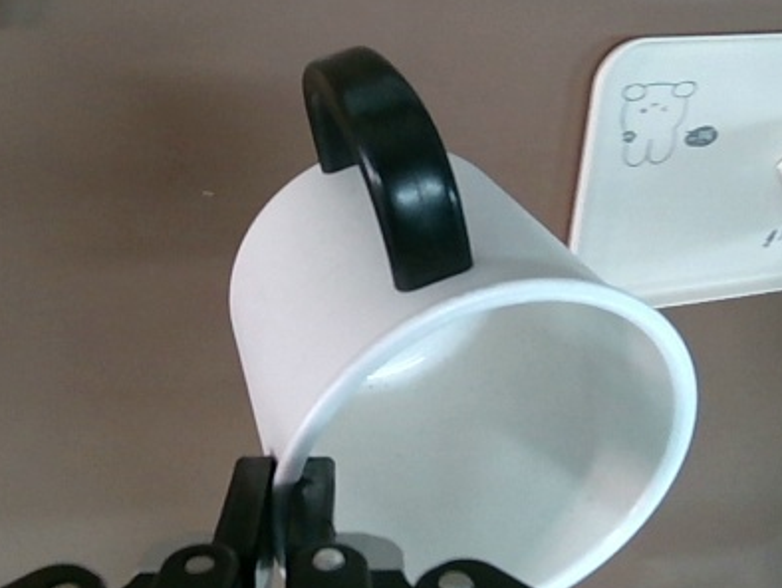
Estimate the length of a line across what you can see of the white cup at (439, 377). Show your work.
True span ≈ 11.7 cm
Edges: (261, 213), (622, 545)
Span in pixels = sqrt((622 - 261)^2 + (545 - 213)^2) = 490 px
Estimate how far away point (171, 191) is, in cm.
48.5
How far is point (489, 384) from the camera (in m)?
0.223
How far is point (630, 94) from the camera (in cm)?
53.8
